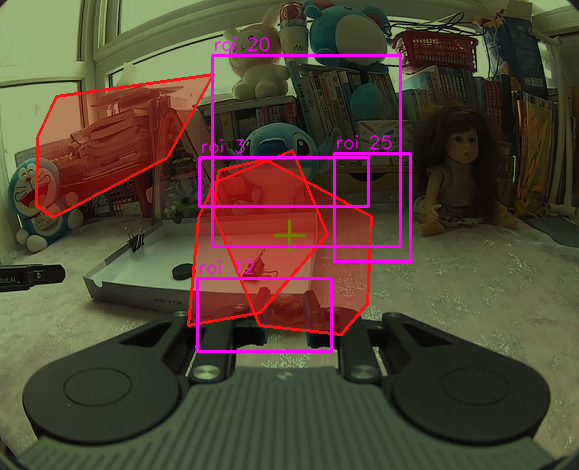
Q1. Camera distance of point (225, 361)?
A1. That's 0.06 m.

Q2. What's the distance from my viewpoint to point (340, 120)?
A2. Around 0.56 m.

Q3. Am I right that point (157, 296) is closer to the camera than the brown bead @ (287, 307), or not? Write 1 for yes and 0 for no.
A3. 0

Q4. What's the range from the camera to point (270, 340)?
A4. Around 0.23 m.

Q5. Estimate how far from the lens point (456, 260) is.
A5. About 0.31 m from the camera.

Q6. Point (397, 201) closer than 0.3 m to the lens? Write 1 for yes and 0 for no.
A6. 0

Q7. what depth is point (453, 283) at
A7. It's roughly 0.27 m from the lens.

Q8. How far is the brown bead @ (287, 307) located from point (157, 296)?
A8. Approximately 0.19 m.

